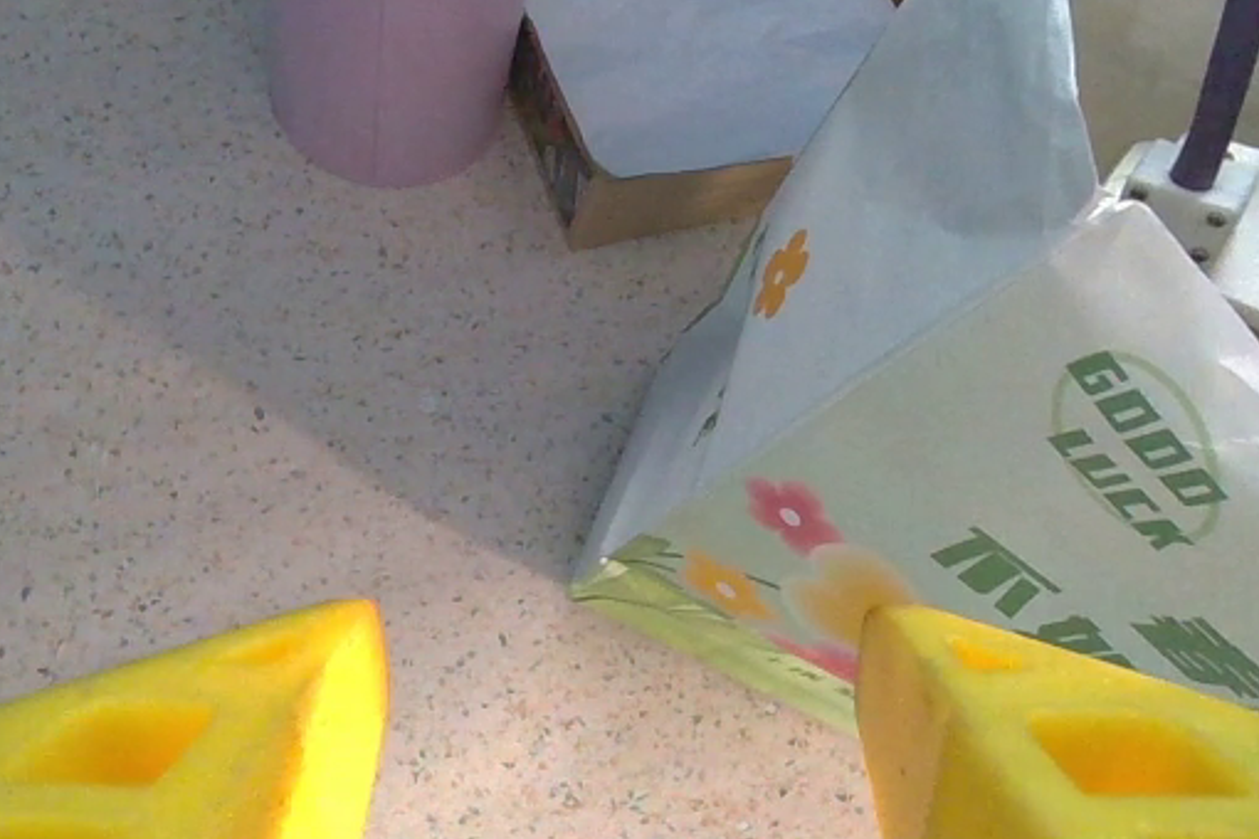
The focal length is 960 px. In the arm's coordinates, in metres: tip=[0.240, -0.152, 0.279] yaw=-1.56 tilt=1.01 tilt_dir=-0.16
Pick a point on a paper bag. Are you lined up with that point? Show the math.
Paper bag: pixel (966, 391)
Spot straight below the gripper: (413, 782)
Error right in the image ≈ 0.064 m
Error up in the image ≈ 0.046 m
Image right, in the arm's axes = (cos(yaw), sin(yaw)) = (cos(-1.56), sin(-1.56)) = (0.011, -1.000)
Image up, in the arm's axes = (-sin(yaw), cos(yaw)) = (1.000, 0.011)
Move = error right × image right + error up × image up = 0.064 × (0.011, -1.000) + 0.046 × (1.000, 0.011) = (0.047, -0.063) m
Goal = tip + move = (0.240, -0.152) + (0.047, -0.063) = (0.287, -0.215) m
Distance to move = √(0.047² + (-0.063)²) = 0.079 m
Lined up (within 0.02 m)? 0.079 ≥ 0.02, so no
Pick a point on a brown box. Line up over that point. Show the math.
Brown box: pixel (603, 210)
Spot straight below the gripper: (413, 782)
Error right in the image ≈ 0.054 m
Error up in the image ≈ 0.217 m
Image right, in the arm's axes = (cos(yaw), sin(yaw)) = (cos(-1.56), sin(-1.56)) = (0.011, -1.000)
Image up, in the arm's axes = (-sin(yaw), cos(yaw)) = (1.000, 0.011)
Move = error right × image right + error up × image up = 0.054 × (0.011, -1.000) + 0.217 × (1.000, 0.011) = (0.218, -0.052) m
Goal = tip + move = (0.240, -0.152) + (0.218, -0.052) = (0.458, -0.204) m
Distance to move = √(0.218² + (-0.052)²) = 0.224 m
Lined up already (within 0.02 m)? 0.224 ≥ 0.02, so no
